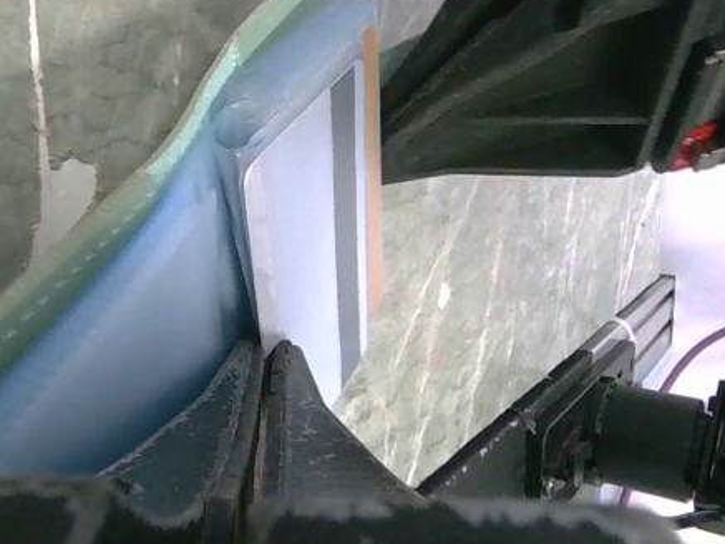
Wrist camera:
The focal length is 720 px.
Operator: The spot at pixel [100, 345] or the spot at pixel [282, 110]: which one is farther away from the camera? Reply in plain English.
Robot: That would be the spot at pixel [282, 110].
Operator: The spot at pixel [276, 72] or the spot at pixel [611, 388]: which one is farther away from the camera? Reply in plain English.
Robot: That would be the spot at pixel [611, 388].
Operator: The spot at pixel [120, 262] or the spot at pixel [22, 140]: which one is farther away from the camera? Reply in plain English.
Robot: That would be the spot at pixel [22, 140].
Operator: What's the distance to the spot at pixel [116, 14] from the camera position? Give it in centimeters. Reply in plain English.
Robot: Roughly 14.4cm.
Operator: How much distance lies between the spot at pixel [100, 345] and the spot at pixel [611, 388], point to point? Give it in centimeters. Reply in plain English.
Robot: It comes to 40.8cm.
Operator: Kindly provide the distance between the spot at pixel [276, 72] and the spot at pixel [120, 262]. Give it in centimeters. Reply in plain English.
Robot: Around 5.1cm, point to point.
